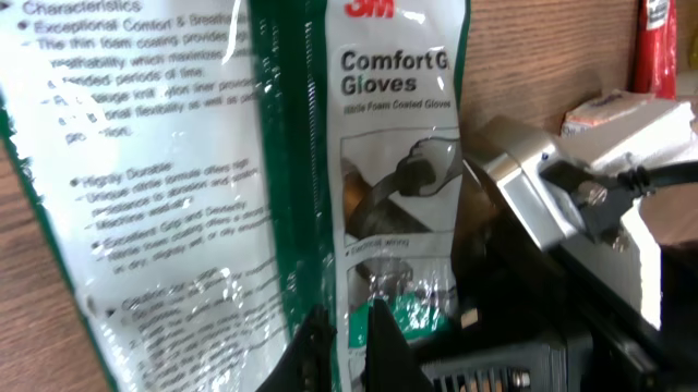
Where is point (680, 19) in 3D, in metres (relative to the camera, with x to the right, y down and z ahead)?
(0.242, -0.130, 0.257)

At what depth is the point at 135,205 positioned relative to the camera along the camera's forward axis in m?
0.091

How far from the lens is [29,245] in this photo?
8.6 cm

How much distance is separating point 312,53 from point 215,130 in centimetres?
3.9

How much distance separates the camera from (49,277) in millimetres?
90

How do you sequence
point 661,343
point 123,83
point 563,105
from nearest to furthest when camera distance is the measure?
point 123,83 < point 661,343 < point 563,105

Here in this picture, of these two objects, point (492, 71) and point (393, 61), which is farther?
point (492, 71)

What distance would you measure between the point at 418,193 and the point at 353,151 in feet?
0.095

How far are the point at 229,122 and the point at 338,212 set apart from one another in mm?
44

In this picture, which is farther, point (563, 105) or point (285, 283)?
point (563, 105)

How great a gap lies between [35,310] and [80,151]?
0.146 ft

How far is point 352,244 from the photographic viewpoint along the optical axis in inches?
4.78

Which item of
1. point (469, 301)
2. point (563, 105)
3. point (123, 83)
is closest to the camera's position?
point (123, 83)

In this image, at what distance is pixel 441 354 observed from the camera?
0.133 m

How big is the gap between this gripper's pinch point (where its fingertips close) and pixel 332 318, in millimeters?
34

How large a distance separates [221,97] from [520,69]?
14.5 centimetres

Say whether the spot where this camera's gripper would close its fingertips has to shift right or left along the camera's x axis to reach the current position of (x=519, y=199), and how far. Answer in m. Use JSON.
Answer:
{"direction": "right", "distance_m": 0.057}

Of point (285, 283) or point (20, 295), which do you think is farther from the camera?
point (285, 283)

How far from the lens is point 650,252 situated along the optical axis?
0.130 meters

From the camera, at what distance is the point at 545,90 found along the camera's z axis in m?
0.189

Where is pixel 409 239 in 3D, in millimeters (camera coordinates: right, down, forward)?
(22, 15, 127)

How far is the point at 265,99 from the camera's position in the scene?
106mm

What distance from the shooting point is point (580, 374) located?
0.404 ft

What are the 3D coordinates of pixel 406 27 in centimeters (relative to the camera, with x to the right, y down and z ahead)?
(1.8, -5.2, 10.9)

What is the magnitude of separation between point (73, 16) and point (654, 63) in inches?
12.72

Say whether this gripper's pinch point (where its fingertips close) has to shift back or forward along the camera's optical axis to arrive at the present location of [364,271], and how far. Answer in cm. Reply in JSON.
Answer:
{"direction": "forward", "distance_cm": 3.0}

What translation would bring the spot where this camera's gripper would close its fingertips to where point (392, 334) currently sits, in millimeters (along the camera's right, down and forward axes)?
(10, -5, -22)
